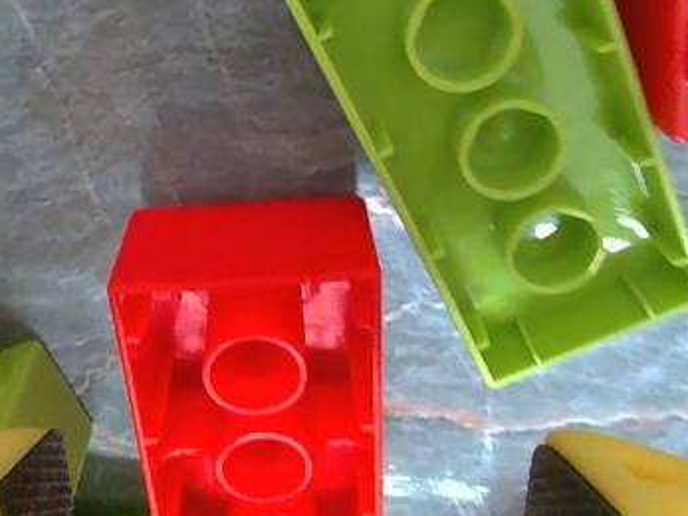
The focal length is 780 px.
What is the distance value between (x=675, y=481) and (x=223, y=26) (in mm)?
71

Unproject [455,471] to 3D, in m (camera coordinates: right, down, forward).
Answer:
(0.019, 0.036, 0.140)

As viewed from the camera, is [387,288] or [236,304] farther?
[387,288]

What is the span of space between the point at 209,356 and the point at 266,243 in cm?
1.6

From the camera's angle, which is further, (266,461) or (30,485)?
(266,461)

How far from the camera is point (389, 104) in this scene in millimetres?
92

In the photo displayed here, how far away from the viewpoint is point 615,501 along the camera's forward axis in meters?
0.076

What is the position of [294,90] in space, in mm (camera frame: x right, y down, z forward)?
(-7, -22, 101)

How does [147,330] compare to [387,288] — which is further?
[387,288]

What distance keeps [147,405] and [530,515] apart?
0.049m

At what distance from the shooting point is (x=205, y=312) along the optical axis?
0.106 metres

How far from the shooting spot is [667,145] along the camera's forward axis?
0.110m

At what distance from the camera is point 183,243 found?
0.100 m

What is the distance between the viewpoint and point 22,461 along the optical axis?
8.0 centimetres

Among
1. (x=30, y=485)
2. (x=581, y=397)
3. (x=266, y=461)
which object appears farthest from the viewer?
(x=581, y=397)

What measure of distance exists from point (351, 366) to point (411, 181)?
0.027 m

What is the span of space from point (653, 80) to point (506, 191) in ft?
0.069

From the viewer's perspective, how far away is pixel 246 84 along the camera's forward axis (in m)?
0.100

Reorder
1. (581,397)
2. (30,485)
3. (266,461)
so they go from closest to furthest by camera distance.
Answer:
(30,485) < (266,461) < (581,397)

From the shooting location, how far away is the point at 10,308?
11.6cm

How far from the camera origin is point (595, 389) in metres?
0.133

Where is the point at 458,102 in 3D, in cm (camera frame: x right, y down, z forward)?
(1.4, -1.9, 9.4)
